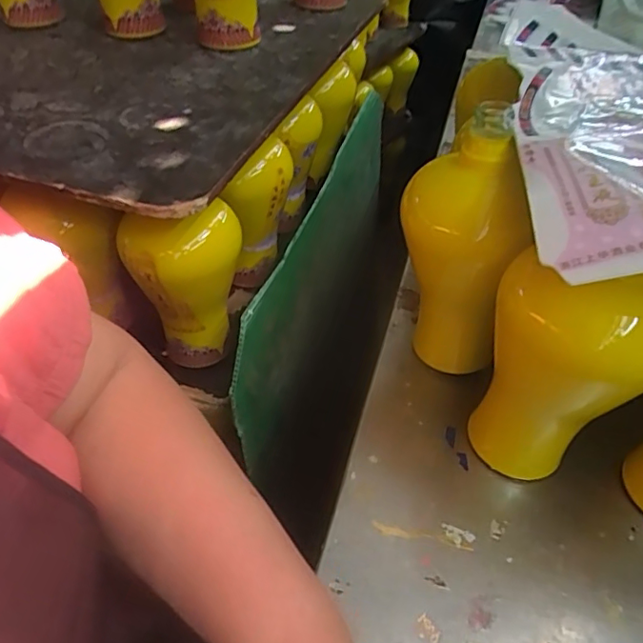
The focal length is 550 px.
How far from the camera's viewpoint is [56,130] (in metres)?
0.44

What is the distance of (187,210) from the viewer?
0.38 metres

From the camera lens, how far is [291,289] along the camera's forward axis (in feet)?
1.89

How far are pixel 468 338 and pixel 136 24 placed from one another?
468 millimetres

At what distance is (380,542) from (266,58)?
1.540 ft

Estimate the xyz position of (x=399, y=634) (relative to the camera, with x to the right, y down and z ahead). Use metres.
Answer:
(0.046, 0.184, 0.320)

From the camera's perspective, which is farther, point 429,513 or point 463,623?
point 429,513

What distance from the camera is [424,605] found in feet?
1.09

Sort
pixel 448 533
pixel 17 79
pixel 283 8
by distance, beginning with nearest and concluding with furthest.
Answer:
pixel 448 533
pixel 17 79
pixel 283 8

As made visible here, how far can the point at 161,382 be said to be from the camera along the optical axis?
0.33 m

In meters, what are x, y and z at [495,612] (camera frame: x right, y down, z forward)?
(0.106, 0.177, 0.332)

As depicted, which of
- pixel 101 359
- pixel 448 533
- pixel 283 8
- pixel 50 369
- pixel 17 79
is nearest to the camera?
pixel 50 369

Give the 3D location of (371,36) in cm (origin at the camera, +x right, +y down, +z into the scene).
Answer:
(9.7, -55.8, 107.6)

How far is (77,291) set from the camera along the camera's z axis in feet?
0.94

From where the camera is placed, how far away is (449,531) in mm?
367

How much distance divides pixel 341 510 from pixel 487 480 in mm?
111

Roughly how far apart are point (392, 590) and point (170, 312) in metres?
0.31

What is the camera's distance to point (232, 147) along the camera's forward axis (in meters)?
0.43

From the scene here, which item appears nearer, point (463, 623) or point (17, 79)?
point (463, 623)

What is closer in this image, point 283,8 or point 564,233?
point 564,233

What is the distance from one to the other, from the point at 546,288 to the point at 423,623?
0.21 meters

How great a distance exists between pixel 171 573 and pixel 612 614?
10.54 inches

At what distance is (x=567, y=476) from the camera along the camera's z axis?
404mm
